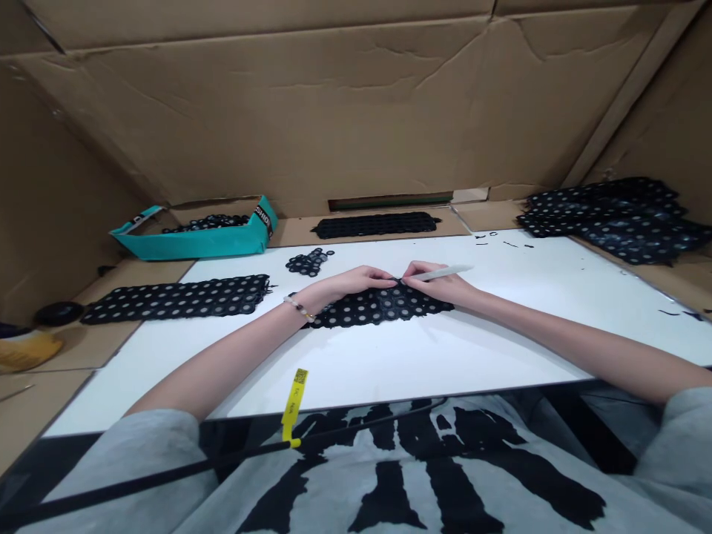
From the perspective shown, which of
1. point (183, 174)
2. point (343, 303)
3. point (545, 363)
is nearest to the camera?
point (545, 363)

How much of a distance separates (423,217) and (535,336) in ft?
1.404

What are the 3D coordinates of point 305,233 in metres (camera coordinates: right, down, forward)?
(-0.131, -0.115, 0.624)

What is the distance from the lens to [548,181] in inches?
25.56

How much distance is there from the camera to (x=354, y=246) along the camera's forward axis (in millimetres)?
562

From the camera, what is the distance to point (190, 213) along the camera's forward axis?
0.656 m

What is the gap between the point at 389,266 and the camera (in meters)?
0.480

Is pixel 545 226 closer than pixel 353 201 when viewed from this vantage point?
Yes

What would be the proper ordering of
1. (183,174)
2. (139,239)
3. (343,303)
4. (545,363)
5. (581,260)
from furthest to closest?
(183,174) > (139,239) > (581,260) > (343,303) > (545,363)

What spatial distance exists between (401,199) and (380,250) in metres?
0.274

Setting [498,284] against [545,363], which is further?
[498,284]

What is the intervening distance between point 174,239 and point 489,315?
602mm

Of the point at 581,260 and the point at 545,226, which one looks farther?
the point at 545,226

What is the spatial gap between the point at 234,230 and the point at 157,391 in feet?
1.170

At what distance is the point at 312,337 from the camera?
36.4cm

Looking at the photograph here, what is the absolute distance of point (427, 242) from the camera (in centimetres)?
55.2

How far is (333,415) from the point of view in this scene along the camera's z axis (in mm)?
322

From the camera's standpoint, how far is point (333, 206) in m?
0.700

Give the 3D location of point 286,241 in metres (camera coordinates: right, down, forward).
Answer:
(-0.172, -0.085, 0.603)

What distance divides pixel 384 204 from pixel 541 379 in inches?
24.49

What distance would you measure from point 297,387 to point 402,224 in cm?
51.8

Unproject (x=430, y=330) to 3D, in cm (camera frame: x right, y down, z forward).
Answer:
(11.0, 12.4, 34.9)

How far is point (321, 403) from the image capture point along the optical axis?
0.944 feet
